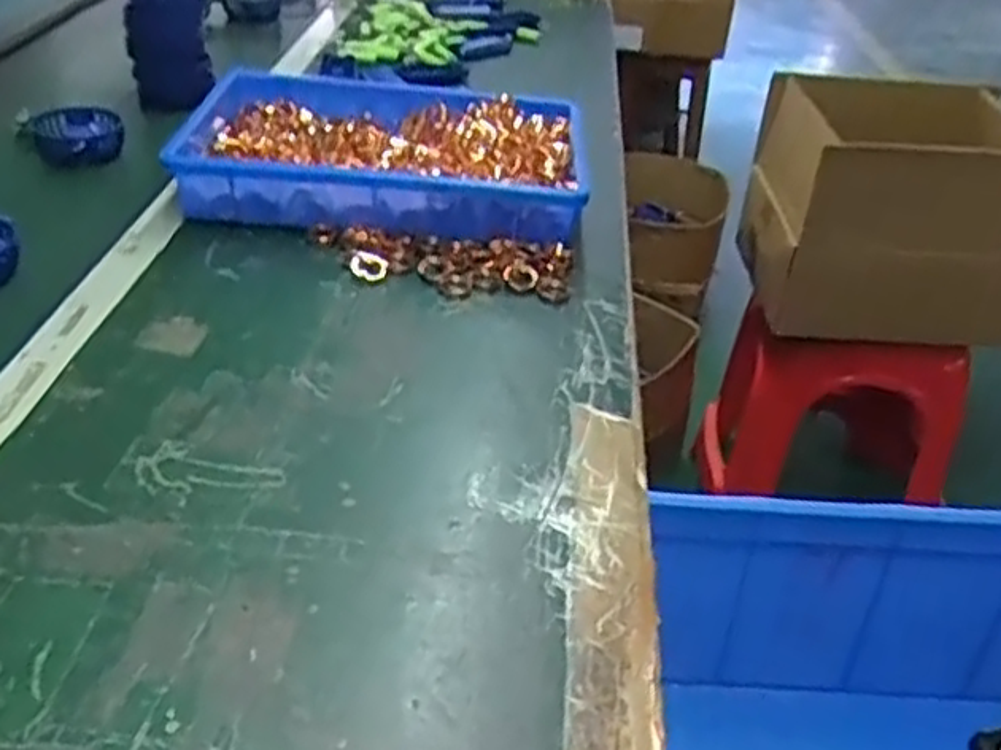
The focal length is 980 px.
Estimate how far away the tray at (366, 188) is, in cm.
95.5
